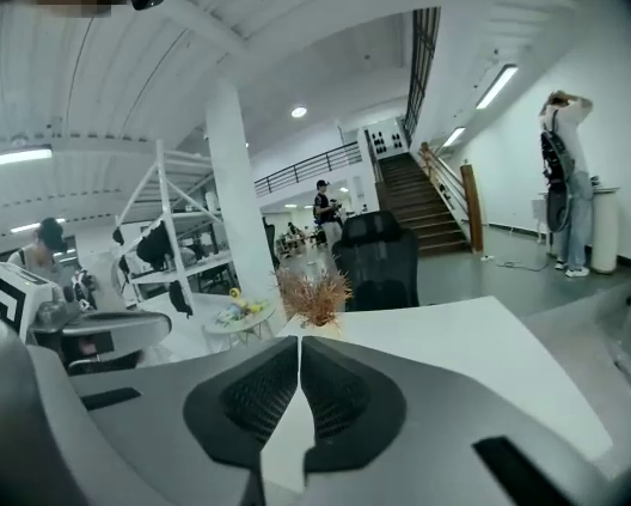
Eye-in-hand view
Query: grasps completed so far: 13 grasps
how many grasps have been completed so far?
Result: 13 grasps
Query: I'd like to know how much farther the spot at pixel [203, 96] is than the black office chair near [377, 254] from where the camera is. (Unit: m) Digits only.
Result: 0.19
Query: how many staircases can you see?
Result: there's one staircase.
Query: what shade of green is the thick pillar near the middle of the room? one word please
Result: white
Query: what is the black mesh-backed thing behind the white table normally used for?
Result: sitting at a desk
